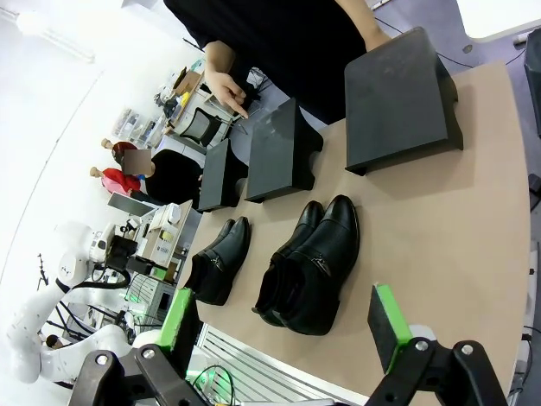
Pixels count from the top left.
1. What's the distance from my viewpoint to the spot at pixel (234, 371)?
A. 2.1 m
B. 1.4 m
C. 0.9 m
D. 0.6 m
C
2. How far away does the spot at pixel (50, 44) sit from the point where this was shot?
A. 2.2 m
B. 4.2 m
B
3. please estimate depth for the spot at pixel (170, 64)
A. 10.9 m
B. 5.0 m
B
